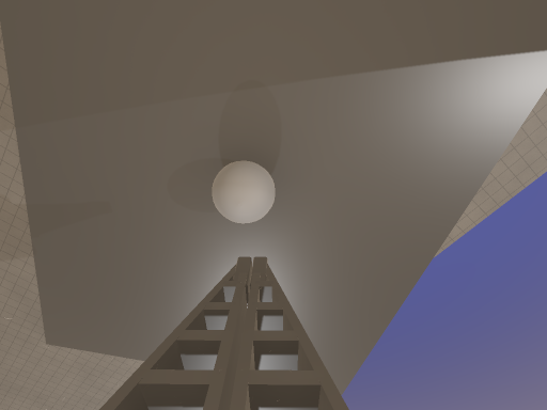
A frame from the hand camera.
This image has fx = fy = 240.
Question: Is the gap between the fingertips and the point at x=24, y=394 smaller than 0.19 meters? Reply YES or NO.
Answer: NO

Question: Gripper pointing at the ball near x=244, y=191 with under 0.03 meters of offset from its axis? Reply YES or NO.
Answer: YES

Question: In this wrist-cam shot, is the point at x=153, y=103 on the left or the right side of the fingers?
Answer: That's left.

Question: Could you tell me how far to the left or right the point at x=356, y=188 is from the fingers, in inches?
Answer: My estimate is 2.8 inches to the right.

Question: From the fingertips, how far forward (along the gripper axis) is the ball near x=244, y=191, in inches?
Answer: About 2.1 inches along the axis.

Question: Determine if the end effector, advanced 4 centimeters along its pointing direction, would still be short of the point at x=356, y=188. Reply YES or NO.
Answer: YES

